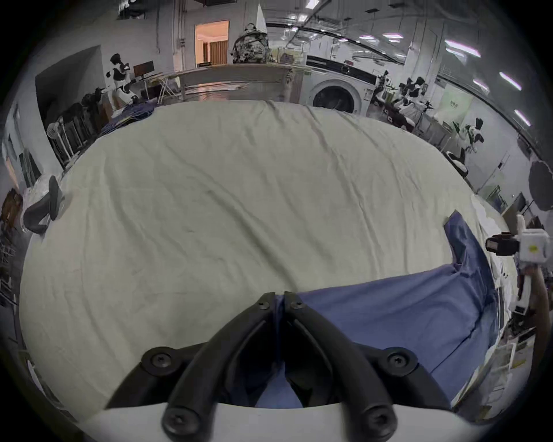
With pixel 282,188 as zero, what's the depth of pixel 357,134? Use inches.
7.9 in

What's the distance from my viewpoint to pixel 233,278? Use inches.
6.9 in

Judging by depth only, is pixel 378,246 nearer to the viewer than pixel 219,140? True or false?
True

